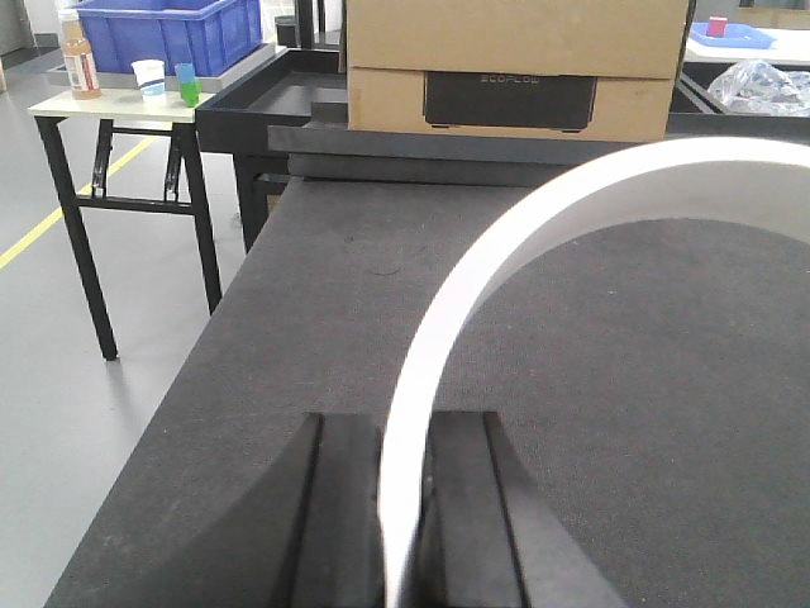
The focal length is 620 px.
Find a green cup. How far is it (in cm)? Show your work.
Position in the image: (189, 88)
Edge pixels: (184, 63), (193, 106)
Span in the image = √((193 - 184)² + (106 - 63)²) = 44 px
Physical span ≈ 10.4 cm
Distance = focal length · physical span / span in the image = 620 · 10.4 / 44 = 146.5 cm
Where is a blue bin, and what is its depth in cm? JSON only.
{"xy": [166, 32], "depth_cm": 167.8}
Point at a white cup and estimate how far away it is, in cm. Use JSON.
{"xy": [148, 77], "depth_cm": 161.9}
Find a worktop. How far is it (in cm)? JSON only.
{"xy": [315, 329], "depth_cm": 65.9}
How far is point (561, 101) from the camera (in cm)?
96.7
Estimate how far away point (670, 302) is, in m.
0.713
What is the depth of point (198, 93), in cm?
158.6
